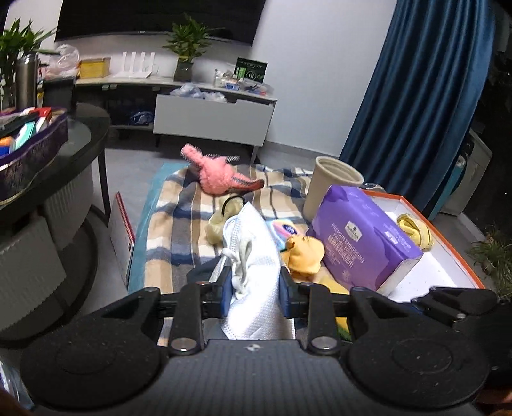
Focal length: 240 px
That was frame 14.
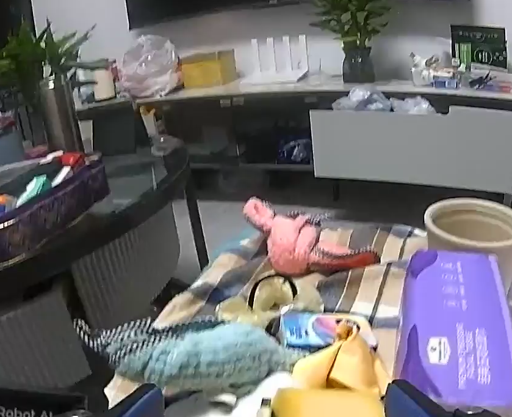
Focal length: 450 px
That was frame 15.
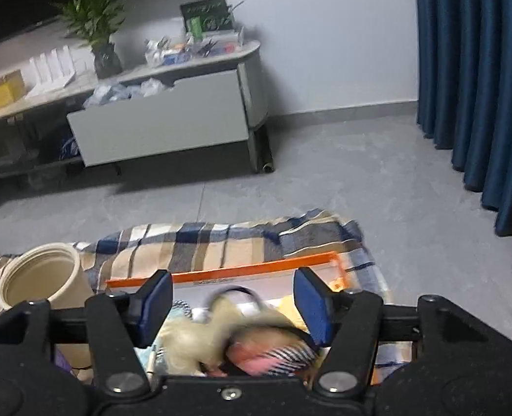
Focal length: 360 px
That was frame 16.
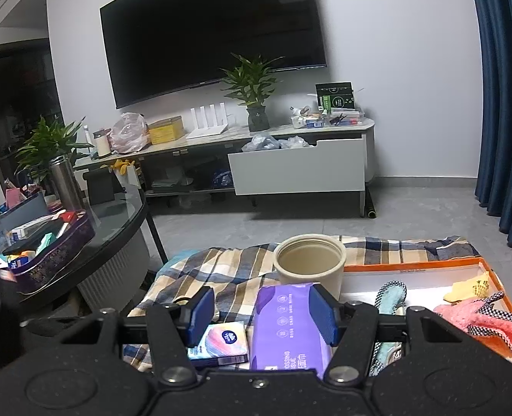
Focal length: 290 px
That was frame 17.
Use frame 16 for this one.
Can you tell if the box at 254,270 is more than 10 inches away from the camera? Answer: Yes.
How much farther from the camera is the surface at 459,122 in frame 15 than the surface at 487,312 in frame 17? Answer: 37.7 inches.
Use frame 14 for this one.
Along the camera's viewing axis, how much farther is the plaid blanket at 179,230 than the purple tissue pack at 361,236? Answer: 1.9 inches.
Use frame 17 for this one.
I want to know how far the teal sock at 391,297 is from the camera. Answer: 13.0 inches.
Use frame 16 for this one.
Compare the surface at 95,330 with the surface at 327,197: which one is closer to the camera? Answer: The surface at 95,330.
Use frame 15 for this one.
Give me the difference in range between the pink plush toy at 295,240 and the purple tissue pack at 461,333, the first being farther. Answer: 10.1 inches.
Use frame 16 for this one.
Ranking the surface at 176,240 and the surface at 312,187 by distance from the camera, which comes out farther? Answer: The surface at 312,187.
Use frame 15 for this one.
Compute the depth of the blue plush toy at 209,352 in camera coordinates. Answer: 10.7 inches.
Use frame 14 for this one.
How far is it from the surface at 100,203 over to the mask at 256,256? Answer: 37.3 inches.
